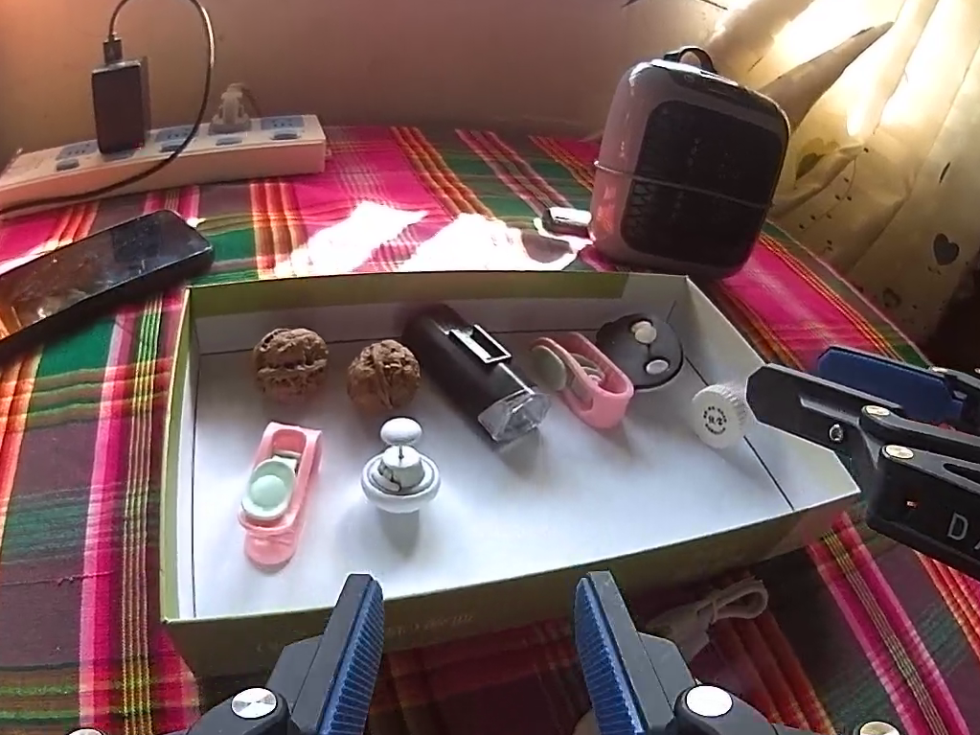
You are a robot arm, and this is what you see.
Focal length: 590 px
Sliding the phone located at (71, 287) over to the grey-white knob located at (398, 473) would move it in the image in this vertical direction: down.
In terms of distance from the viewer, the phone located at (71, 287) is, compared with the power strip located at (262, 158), closer.
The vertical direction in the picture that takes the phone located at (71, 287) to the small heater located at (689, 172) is up.
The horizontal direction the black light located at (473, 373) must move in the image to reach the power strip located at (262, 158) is left.
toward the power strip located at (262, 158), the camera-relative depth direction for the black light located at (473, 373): farther
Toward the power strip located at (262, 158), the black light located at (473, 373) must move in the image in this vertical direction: up.
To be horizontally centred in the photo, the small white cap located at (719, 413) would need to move left.
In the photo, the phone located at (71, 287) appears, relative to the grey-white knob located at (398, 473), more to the left.
